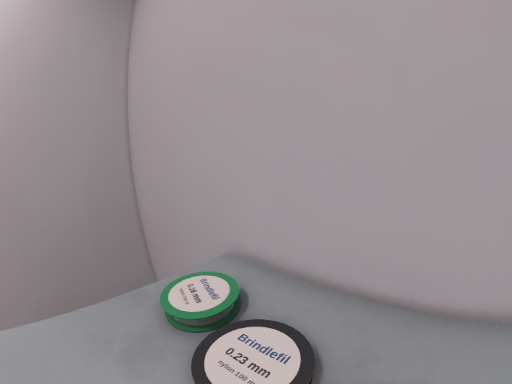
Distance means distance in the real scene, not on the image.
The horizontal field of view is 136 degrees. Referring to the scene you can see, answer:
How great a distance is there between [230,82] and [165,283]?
0.272 meters

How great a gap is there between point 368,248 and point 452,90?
154 mm

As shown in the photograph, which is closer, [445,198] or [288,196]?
[445,198]

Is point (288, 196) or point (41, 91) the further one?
point (41, 91)

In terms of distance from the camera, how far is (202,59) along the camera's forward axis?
29.4cm

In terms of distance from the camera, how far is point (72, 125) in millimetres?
524

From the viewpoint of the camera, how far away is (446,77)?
9.8 cm

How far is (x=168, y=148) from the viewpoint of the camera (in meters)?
0.431

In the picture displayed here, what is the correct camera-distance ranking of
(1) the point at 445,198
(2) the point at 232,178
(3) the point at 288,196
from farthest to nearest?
(2) the point at 232,178, (3) the point at 288,196, (1) the point at 445,198

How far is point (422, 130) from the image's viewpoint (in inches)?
4.90

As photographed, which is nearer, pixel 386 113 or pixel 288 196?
pixel 386 113

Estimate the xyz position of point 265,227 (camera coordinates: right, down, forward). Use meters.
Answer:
(0.012, 0.044, 0.266)

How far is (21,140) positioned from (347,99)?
0.884m

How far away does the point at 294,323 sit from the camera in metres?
0.159

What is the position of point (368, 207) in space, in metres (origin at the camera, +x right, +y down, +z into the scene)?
(0.098, 0.014, 0.170)

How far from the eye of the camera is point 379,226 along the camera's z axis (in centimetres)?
16.5

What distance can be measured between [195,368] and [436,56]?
0.277 meters

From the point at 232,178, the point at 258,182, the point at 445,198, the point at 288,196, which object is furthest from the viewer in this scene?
the point at 232,178

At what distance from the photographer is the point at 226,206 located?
31.6 cm

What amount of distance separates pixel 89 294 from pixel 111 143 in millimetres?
575

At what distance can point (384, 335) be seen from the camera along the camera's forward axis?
121 mm

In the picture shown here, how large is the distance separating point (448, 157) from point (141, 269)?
0.931 m

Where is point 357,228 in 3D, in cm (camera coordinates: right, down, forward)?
(9.3, 3.3, 18.0)
